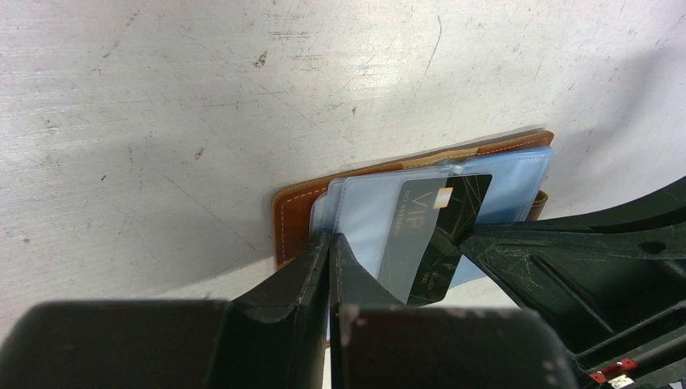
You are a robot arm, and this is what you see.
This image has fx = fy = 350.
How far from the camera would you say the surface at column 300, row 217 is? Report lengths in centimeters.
14.0
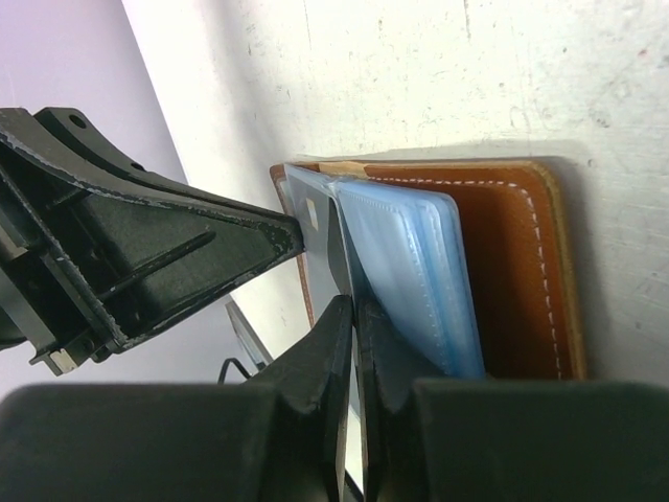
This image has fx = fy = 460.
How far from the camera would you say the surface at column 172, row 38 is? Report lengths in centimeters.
34.3
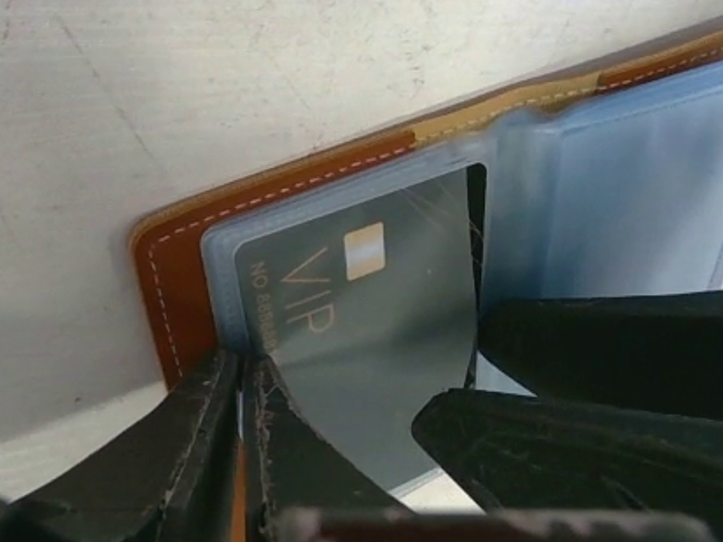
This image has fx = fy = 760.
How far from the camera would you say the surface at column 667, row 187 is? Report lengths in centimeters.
18.2
